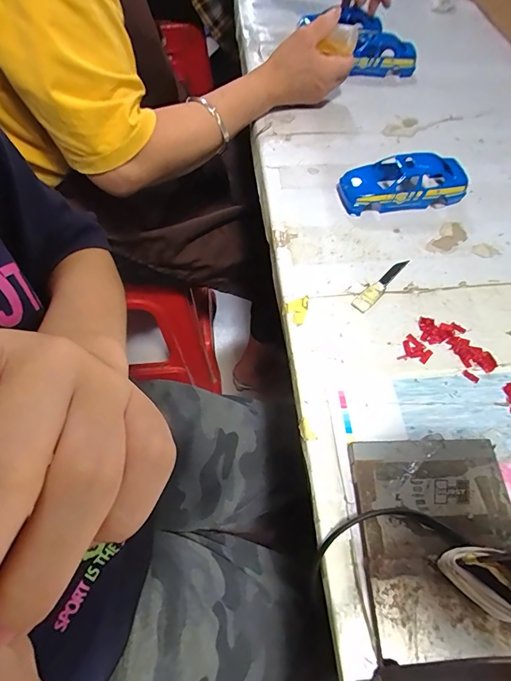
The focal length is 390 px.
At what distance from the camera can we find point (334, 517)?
262 millimetres

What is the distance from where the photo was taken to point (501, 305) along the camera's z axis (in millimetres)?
355

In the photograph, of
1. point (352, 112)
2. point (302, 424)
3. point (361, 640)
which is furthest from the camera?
point (352, 112)

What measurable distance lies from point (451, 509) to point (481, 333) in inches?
6.17

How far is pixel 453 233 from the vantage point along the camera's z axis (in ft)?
1.308

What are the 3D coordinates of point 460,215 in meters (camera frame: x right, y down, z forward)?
(0.212, -0.130, 0.408)

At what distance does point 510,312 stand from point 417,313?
82 millimetres

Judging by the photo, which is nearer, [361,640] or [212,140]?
[361,640]

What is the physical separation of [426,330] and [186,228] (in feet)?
1.315

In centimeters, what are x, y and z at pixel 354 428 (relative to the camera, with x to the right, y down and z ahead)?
(7.3, 6.5, 29.1)

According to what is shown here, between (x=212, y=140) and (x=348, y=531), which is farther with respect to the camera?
(x=212, y=140)

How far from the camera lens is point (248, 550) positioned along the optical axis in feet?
1.555

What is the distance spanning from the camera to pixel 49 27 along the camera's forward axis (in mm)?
319

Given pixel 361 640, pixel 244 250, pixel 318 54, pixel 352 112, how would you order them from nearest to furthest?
pixel 361 640
pixel 318 54
pixel 352 112
pixel 244 250

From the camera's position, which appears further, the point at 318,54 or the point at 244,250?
the point at 244,250

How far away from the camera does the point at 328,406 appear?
302mm

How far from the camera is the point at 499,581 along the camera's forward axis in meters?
0.195

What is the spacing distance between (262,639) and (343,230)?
0.423 meters

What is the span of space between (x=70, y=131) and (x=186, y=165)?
0.398 ft

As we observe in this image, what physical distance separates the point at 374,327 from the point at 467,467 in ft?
0.424

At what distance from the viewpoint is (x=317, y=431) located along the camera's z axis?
292 millimetres

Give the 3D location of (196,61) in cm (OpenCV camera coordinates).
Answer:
(-16.3, -77.4, 109.3)

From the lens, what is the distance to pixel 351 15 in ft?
1.937
